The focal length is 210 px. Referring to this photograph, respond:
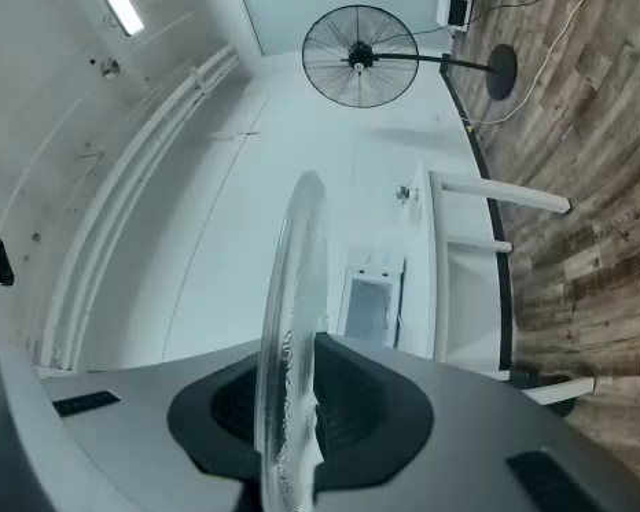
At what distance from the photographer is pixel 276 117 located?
185.2 centimetres

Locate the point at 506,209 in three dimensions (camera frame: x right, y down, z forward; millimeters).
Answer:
(1277, -285, 1125)

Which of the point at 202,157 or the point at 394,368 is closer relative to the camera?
the point at 394,368

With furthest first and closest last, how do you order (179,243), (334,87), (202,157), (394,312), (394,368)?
(202,157)
(179,243)
(334,87)
(394,312)
(394,368)

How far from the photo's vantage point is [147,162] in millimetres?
1361

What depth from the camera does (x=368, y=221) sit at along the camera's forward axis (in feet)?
4.304

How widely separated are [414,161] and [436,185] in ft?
3.077

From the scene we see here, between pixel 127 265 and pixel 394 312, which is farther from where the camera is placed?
pixel 127 265

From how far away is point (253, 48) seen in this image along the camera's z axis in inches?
75.01

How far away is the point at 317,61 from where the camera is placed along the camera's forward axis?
1.059m

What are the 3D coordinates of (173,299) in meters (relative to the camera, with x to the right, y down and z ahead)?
(-1.071, 0.346, 1.338)

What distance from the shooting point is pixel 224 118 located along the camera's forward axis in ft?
6.577

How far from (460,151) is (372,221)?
3.430 feet

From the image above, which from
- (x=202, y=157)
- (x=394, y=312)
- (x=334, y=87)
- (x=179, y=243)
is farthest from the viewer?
(x=202, y=157)

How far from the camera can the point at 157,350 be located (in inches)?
48.27

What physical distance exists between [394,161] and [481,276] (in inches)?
39.90

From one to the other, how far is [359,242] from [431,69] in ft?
8.569

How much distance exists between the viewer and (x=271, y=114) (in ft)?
6.181

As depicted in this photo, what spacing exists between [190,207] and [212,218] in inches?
12.14

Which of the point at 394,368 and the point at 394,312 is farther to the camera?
the point at 394,312

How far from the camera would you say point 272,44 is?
1.865m

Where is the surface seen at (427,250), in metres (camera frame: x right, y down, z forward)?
(0.333, -0.012, 0.604)

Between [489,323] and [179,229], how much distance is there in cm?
229.6
